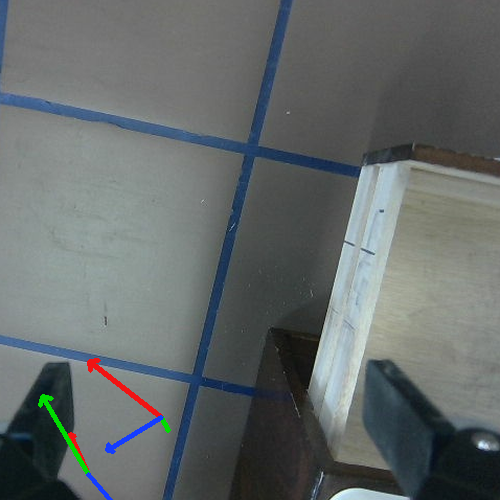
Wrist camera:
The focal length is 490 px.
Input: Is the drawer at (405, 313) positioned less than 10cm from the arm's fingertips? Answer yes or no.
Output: no
